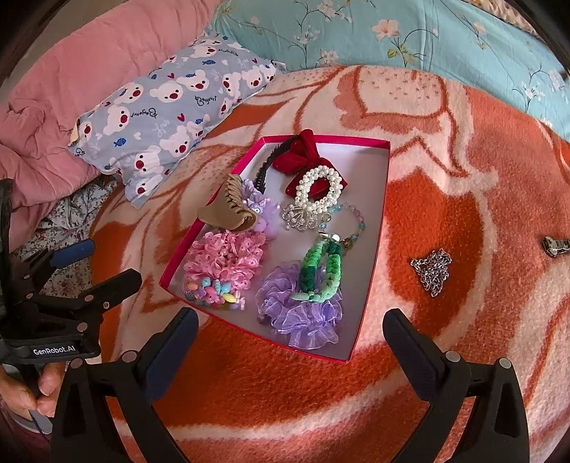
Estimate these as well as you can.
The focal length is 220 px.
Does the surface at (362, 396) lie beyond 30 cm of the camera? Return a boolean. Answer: false
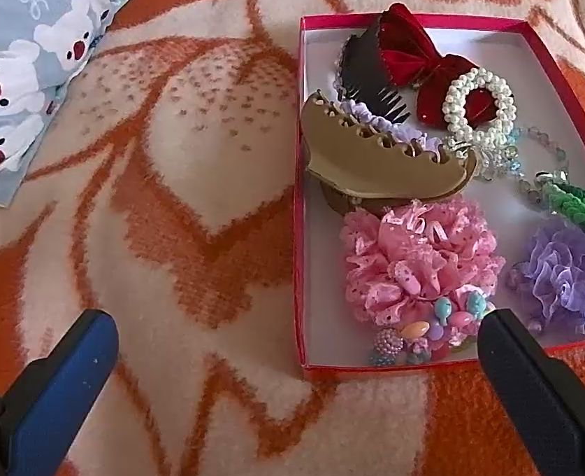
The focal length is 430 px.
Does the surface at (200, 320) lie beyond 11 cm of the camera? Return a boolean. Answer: true
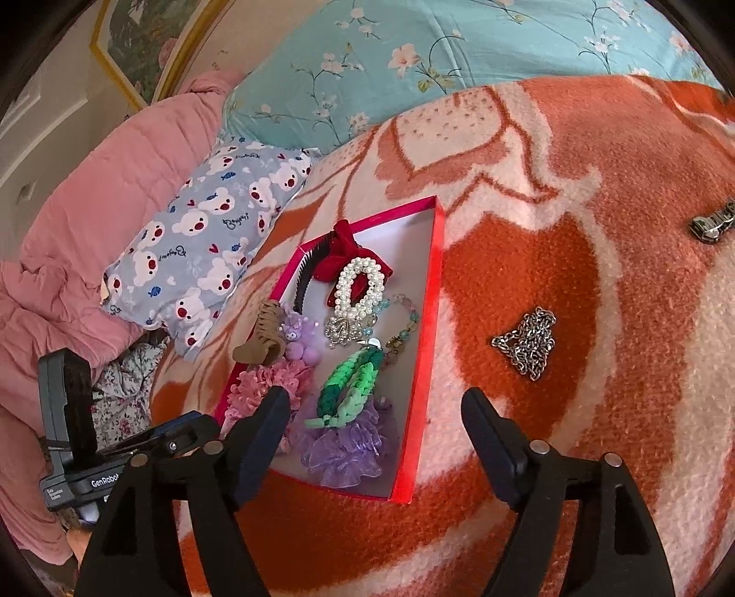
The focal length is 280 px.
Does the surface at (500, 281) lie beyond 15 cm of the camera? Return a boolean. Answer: true
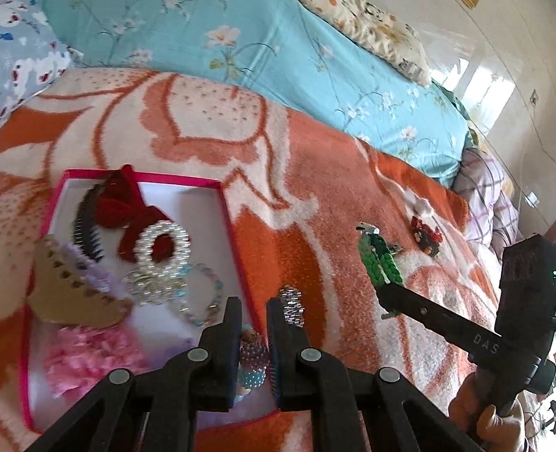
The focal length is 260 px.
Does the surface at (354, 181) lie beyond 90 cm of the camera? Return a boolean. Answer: false
